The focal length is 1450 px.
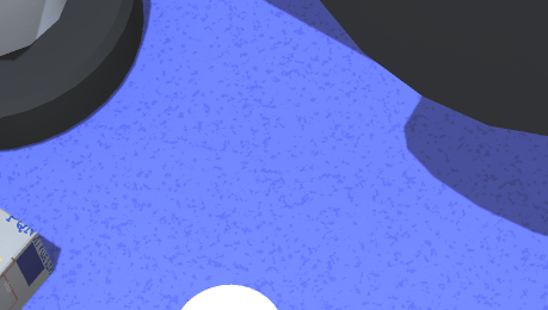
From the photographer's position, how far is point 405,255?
608mm

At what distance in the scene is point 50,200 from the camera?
0.630 meters

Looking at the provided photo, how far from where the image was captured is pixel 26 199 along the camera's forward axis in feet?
2.071

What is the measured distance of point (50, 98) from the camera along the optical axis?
61.8cm

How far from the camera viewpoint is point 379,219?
0.617 m

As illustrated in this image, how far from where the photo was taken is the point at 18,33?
2.028ft

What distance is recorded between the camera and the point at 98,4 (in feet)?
2.087
